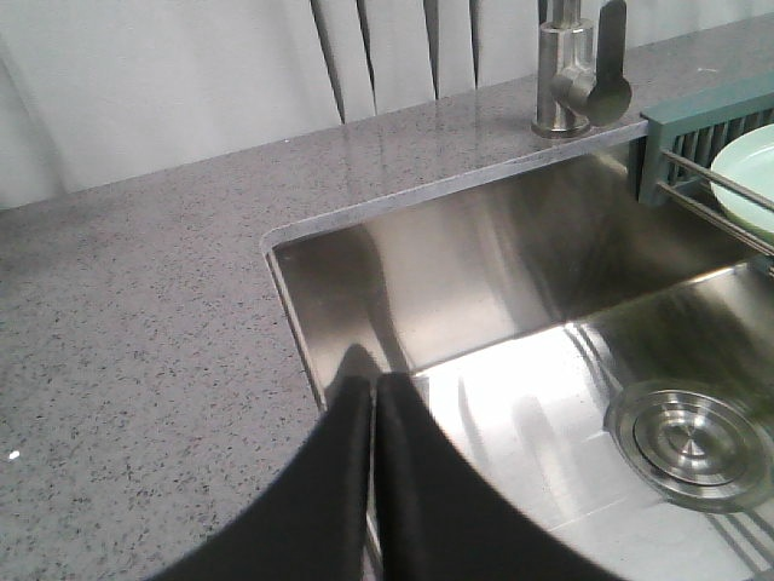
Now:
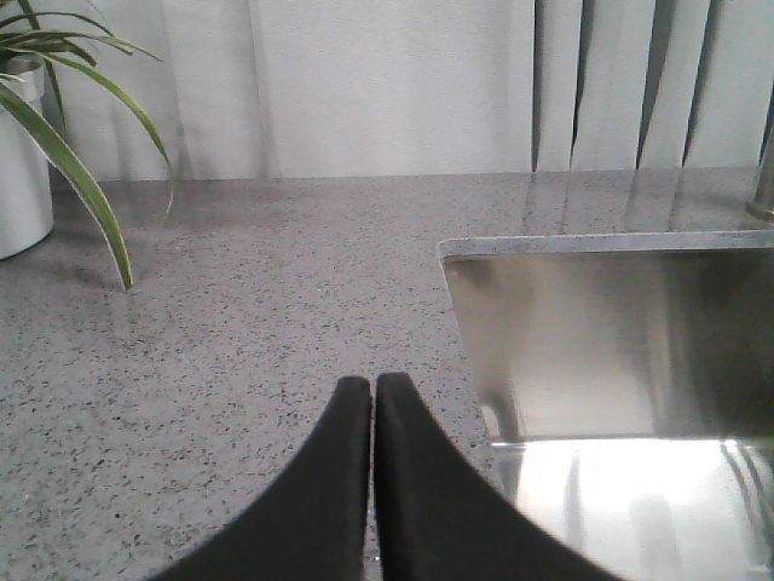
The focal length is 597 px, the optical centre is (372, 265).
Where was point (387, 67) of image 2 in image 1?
[163, 47]
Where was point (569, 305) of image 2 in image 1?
[399, 259]
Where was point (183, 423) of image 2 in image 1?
[30, 538]
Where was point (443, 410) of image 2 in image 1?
[288, 439]
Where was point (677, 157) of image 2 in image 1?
[470, 79]
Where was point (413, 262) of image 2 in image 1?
[239, 268]
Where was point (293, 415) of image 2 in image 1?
[143, 493]
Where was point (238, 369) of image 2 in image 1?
[77, 455]
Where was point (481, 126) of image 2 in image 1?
[280, 89]
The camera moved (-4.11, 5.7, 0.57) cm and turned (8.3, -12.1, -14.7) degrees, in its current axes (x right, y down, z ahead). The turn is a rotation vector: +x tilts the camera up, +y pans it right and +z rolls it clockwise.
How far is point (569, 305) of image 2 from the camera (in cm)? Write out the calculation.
Same point in image 1: (399, 259)
Lens distortion: small
Corrected for the turn = (399, 259) rotated by (-8.3, 12.1, 14.7) degrees = (518, 371)
Parallax in y = 371 - 305 = 66 px
Pixels from centre = 371 - 265 = 106 px
Depth = (focal length · move down - pixels from centre · move ahead) / parallax = (597 · 5.7 - 106 · 0.57) / 66 = (3402.9 - 60.42) / 66 = 3342.48 / 66 = 50.6 cm
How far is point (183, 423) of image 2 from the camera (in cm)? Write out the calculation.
Same point in image 1: (30, 538)
Lens distortion: small
Corrected for the turn = (30, 538) rotated by (-8.3, 12.1, 14.7) degrees = (100, 534)
Parallax in y = 534 - 423 = 111 px
Pixels from centre = 534 - 265 = 269 px
Depth = (focal length · move down - pixels from centre · move ahead) / parallax = (597 · 5.7 - 269 · 0.57) / 111 = (3402.9 - 153.33) / 111 = 3249.57 / 111 = 29.3 cm
